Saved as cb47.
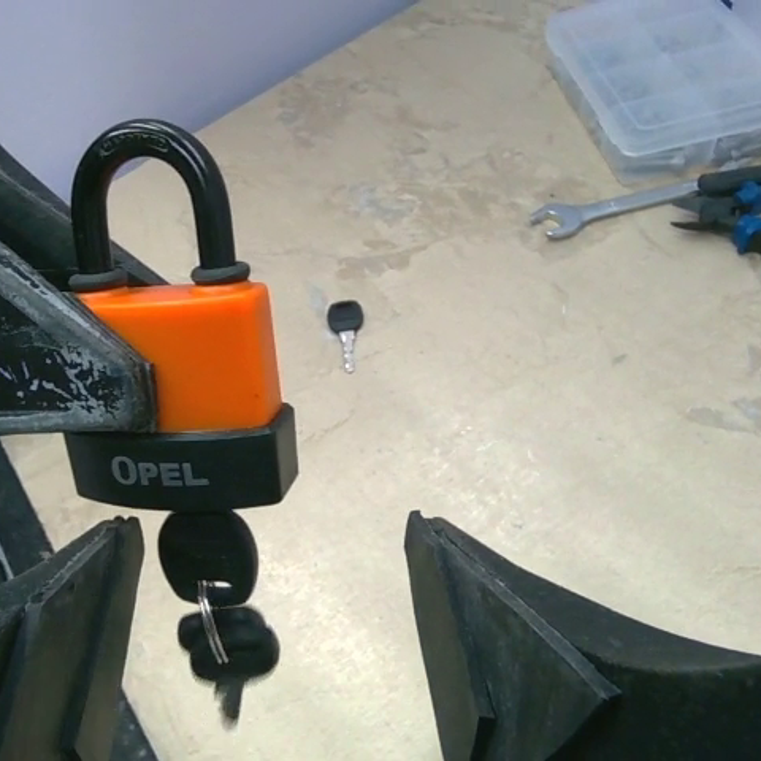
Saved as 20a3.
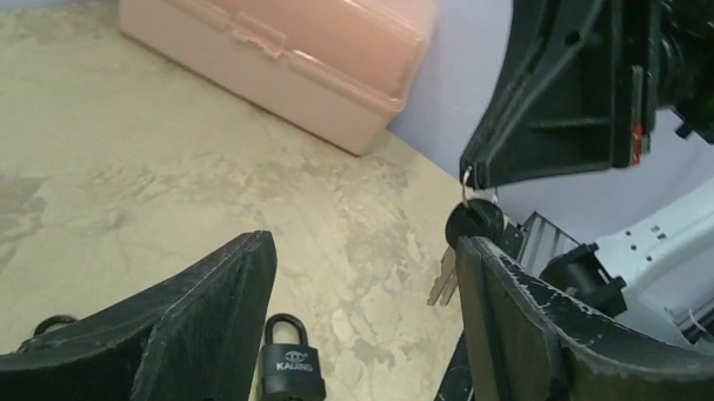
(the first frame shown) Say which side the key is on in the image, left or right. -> left
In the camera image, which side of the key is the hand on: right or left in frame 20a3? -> left
